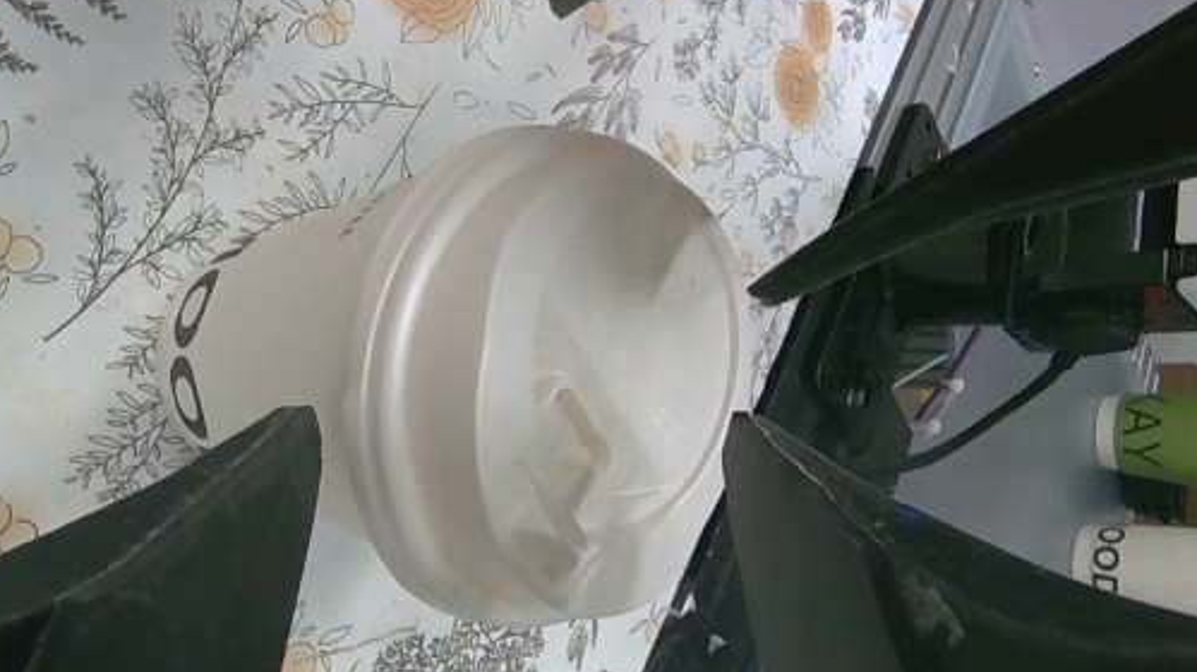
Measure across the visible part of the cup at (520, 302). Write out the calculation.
Actual size ≈ 7.8 cm
Edges: (363, 531), (628, 146)
Size in pixels = √((628 - 363)² + (531 - 146)²) = 467 px
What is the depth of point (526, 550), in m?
0.14
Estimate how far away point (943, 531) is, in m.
0.10
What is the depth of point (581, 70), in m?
0.34
